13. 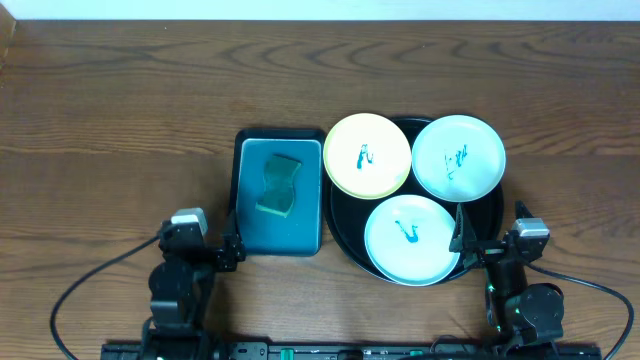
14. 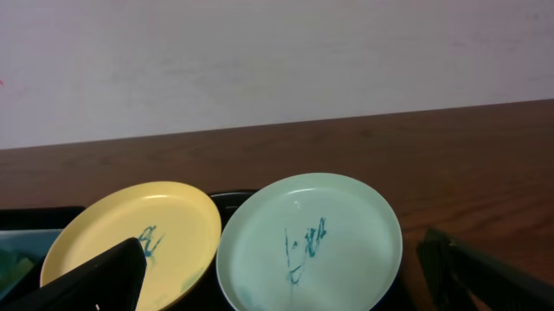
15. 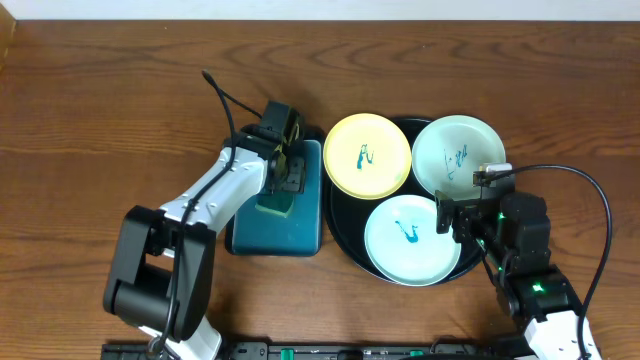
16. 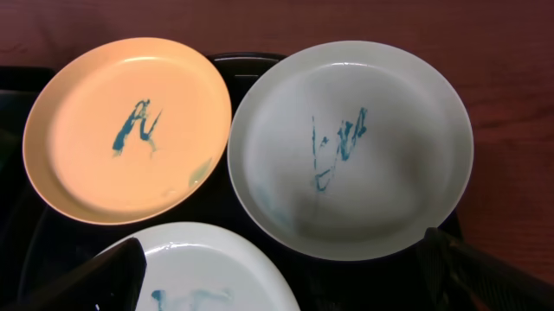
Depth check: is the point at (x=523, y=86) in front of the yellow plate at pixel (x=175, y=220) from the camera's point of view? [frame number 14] No.
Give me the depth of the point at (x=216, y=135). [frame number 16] 24.9 cm.
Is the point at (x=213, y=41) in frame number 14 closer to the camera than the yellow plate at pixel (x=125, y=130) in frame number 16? No.
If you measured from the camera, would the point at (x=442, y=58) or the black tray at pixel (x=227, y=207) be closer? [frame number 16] The black tray at pixel (x=227, y=207).
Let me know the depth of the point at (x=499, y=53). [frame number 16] 28.5 cm.
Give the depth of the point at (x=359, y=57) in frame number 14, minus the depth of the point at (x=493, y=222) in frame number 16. 33.5 cm.
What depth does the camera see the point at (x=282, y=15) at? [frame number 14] 51.1 cm.
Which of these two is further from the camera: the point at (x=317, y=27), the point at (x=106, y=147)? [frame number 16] The point at (x=317, y=27).
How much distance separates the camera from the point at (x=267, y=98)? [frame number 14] 58.9 cm.
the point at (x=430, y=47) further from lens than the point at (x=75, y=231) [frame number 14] Yes.
